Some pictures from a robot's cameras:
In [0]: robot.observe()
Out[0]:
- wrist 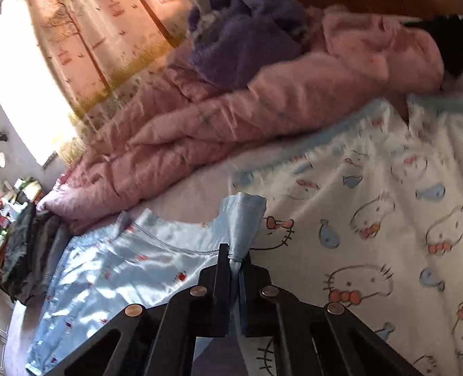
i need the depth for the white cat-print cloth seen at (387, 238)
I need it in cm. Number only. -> 13.1
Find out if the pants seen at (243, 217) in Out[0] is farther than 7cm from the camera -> Yep
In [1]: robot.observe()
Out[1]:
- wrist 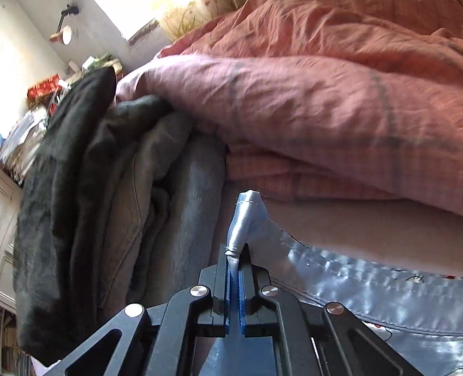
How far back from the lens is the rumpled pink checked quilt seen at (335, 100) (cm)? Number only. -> 12.0
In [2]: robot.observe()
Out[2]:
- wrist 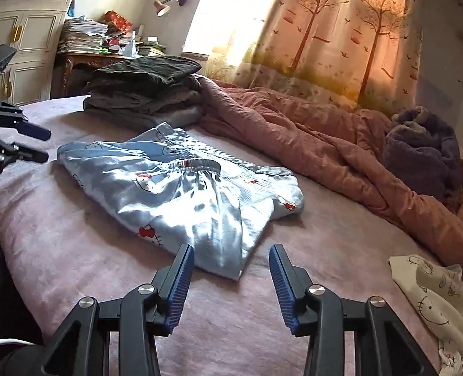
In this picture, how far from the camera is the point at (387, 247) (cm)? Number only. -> 28.8
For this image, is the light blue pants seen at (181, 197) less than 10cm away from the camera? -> Nope
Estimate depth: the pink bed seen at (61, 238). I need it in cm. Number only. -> 13.7
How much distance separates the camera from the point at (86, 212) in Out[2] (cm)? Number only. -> 17.5
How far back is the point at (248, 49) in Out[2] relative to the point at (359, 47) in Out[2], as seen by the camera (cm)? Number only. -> 27.6
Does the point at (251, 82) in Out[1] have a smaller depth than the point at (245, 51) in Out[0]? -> Yep
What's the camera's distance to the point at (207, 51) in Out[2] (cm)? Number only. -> 140.5
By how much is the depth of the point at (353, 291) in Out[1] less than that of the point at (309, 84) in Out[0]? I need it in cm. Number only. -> 13.8
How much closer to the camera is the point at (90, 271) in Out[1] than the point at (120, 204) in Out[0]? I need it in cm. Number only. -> 31.5
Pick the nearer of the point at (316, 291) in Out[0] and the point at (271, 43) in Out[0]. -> point at (316, 291) in Out[0]
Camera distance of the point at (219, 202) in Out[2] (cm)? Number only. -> 21.2
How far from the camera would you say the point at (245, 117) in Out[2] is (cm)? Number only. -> 55.1
